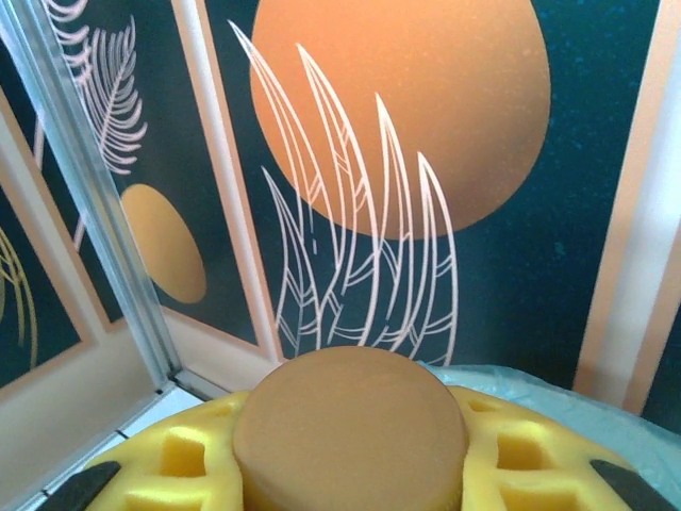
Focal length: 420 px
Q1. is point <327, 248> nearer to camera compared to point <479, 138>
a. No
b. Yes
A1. a

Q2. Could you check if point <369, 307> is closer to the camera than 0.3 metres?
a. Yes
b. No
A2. b

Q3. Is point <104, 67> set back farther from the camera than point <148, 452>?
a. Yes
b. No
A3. a

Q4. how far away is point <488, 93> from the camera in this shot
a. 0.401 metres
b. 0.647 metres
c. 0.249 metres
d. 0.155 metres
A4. c

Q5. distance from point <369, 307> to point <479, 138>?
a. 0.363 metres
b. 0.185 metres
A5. b

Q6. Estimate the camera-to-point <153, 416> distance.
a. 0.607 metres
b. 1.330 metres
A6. a

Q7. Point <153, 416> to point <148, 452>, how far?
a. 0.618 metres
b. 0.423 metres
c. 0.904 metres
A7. a

